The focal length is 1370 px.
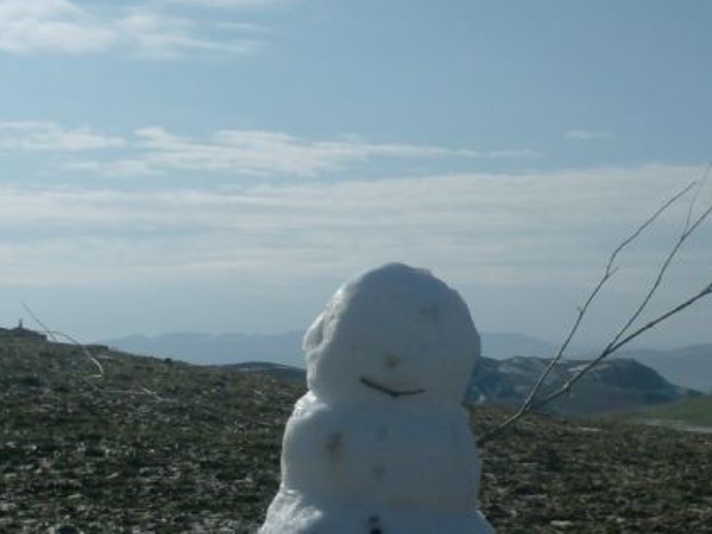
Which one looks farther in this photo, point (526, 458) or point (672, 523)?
point (526, 458)

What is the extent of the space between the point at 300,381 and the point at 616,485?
541 inches

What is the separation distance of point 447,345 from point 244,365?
84.2 ft

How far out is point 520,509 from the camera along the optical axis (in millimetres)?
15367

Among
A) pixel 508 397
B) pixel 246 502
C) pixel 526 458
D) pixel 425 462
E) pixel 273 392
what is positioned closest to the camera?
pixel 425 462

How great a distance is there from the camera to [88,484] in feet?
48.8

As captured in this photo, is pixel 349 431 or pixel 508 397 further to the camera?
pixel 508 397

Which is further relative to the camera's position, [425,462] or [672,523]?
[672,523]

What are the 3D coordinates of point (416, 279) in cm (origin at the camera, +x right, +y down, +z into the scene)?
(30, 6, 667)

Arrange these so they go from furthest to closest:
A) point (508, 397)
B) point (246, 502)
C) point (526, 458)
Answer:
point (508, 397), point (526, 458), point (246, 502)

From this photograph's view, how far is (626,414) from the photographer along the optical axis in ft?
143

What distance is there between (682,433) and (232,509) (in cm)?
1367

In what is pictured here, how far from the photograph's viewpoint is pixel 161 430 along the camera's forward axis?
1858 cm

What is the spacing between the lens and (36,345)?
28855 mm

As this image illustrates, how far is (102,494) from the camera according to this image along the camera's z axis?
47.5ft

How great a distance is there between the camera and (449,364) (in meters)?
6.53

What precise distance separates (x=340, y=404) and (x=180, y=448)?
36.6 feet

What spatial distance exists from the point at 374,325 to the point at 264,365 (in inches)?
1042

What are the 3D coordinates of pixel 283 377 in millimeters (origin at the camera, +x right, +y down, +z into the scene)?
(-1596, 2447, 30262)

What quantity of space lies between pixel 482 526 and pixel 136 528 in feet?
23.7

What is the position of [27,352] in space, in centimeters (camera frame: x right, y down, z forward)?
(-625, 165, 2663)

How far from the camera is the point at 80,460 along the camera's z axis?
16090 millimetres

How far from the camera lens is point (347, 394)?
6.54m
